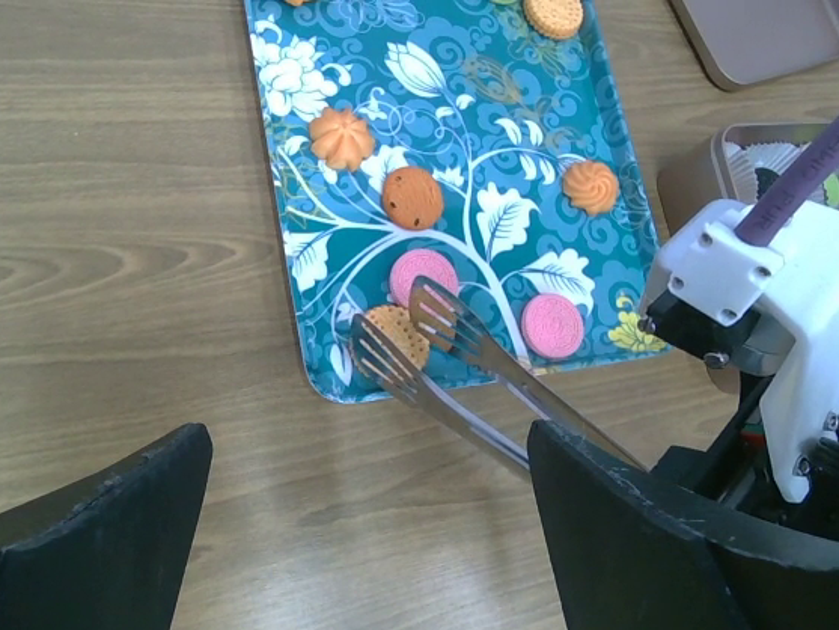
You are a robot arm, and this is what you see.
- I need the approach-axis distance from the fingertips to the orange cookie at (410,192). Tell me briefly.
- Estimated 24.3 centimetres.
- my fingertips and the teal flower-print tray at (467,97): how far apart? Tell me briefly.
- That's about 33.9 centimetres.
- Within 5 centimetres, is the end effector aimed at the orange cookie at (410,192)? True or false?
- False
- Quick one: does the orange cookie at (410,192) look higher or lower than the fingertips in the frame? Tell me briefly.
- The orange cookie at (410,192) is higher in the frame.
